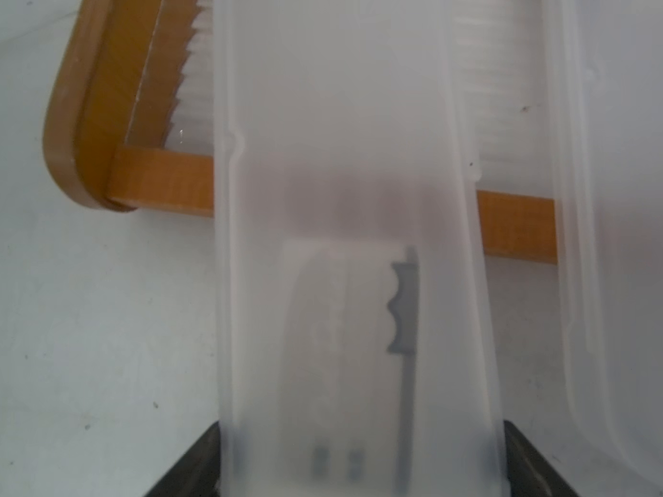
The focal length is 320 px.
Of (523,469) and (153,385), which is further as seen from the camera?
(153,385)

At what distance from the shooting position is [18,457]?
13.5cm

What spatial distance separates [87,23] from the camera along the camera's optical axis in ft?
0.397

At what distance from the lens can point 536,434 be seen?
110 mm

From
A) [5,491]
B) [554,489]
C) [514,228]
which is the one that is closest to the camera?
[554,489]

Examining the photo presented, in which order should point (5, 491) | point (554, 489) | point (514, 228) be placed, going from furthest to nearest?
1. point (5, 491)
2. point (514, 228)
3. point (554, 489)

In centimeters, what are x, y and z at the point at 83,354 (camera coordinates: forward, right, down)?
(13.9, -9.7, 3.9)

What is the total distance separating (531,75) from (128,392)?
201 mm

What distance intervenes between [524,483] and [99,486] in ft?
0.482

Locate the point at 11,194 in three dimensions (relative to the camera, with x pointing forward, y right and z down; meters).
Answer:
(0.157, -0.138, -0.022)

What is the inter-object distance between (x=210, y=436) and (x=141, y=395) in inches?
2.55

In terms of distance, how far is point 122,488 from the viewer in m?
0.128

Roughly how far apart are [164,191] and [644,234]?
180 millimetres

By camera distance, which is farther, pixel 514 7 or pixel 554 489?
pixel 514 7

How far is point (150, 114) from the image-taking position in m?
0.143

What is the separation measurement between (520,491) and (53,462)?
163mm

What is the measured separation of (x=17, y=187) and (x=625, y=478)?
26.8 cm

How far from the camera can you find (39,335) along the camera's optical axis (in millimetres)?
143

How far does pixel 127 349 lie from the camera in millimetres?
137

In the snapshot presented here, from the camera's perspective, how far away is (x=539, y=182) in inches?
4.78

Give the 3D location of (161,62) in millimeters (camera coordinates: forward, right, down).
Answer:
(146, -70, -72)

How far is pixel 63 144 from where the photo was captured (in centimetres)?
11.8

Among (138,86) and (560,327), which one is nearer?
(560,327)
